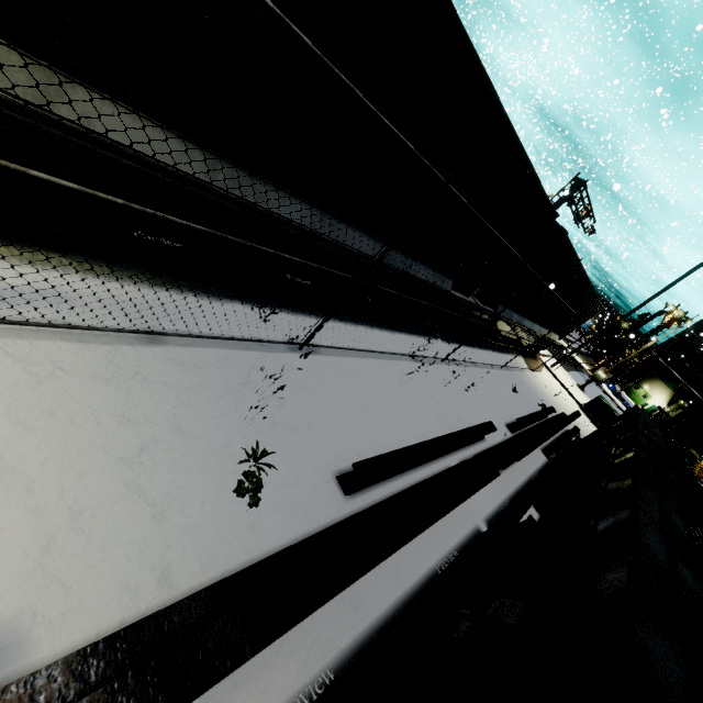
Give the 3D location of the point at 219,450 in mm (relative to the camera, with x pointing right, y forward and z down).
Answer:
(-1316, 3496, 989)

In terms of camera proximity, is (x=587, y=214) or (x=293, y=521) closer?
(x=293, y=521)

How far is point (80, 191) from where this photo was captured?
7.84 ft

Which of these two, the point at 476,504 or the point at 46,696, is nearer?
the point at 46,696

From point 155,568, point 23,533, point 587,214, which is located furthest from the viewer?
point 587,214

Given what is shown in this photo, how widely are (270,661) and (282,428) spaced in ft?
7.00

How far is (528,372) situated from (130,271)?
16728 mm

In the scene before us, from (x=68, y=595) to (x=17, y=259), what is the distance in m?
2.89

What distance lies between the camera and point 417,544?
446 cm

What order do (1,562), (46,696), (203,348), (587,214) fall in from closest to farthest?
(46,696) → (1,562) → (203,348) → (587,214)

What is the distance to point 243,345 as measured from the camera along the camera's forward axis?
4.75 metres

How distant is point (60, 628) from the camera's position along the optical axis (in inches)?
81.7

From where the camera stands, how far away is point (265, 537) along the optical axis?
10.6ft

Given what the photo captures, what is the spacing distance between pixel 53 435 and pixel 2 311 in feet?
3.93

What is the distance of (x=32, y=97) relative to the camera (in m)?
2.47

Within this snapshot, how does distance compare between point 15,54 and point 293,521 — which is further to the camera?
point 293,521

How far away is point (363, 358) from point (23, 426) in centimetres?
493

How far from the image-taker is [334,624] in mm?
3131

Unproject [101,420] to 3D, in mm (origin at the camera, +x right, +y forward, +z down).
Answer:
(-2116, 2977, 581)

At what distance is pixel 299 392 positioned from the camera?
4.87 metres

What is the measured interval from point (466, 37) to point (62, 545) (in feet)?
19.0

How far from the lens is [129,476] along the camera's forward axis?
285 centimetres

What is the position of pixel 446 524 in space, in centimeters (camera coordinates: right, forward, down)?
(138, 509, 251)
